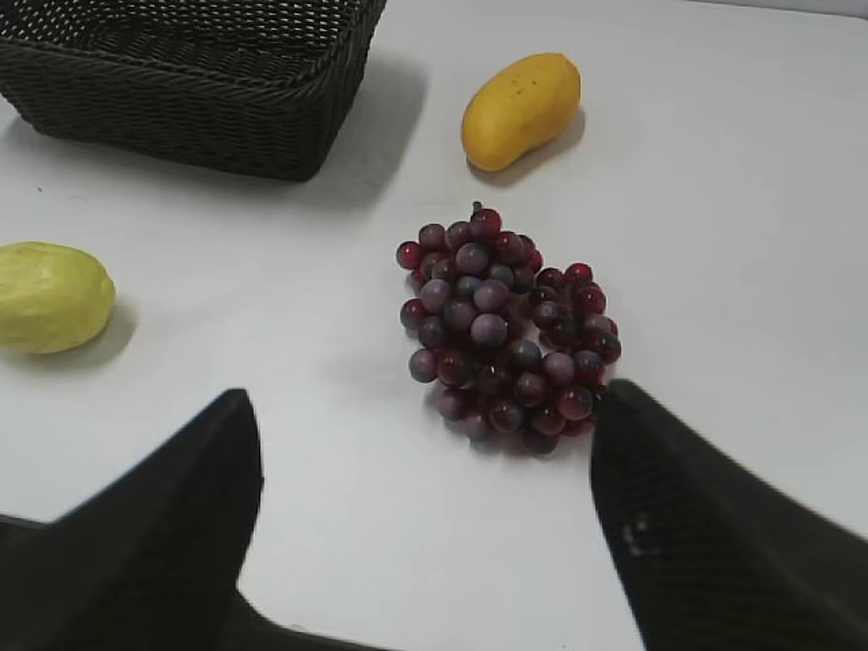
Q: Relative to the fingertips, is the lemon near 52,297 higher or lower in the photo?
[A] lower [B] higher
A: [B] higher
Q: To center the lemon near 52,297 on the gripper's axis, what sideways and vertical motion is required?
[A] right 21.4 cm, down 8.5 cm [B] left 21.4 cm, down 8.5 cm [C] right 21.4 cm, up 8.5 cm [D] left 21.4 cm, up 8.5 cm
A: [B] left 21.4 cm, down 8.5 cm
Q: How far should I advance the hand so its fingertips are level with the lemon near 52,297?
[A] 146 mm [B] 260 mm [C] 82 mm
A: [B] 260 mm
